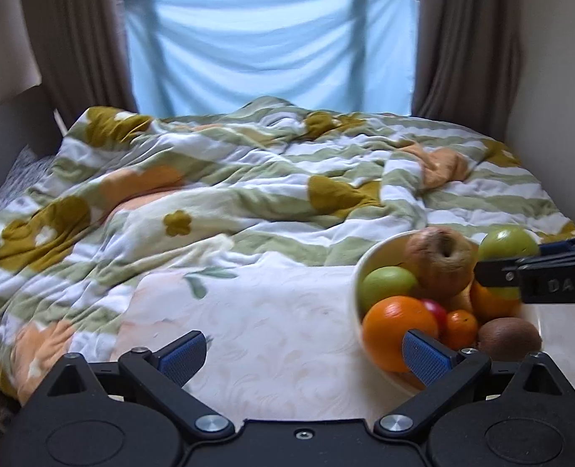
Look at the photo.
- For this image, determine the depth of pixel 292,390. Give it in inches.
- 9.1 in
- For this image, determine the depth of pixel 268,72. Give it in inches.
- 50.4 in
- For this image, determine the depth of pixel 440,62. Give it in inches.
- 41.6 in
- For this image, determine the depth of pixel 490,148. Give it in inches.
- 35.9 in
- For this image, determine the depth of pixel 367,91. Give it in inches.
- 52.3 in
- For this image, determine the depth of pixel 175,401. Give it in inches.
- 2.6 in
